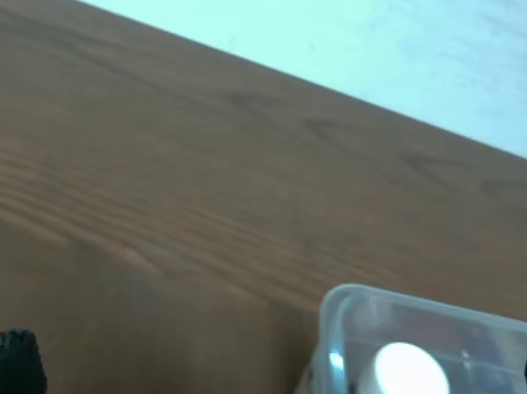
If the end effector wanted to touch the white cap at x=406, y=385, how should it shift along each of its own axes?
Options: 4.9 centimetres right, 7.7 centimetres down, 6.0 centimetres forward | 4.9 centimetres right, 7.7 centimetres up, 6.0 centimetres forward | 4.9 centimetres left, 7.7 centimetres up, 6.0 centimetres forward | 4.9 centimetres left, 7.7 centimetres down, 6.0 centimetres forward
4.9 centimetres right, 7.7 centimetres down, 6.0 centimetres forward
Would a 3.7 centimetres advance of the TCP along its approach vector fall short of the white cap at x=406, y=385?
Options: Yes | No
Yes
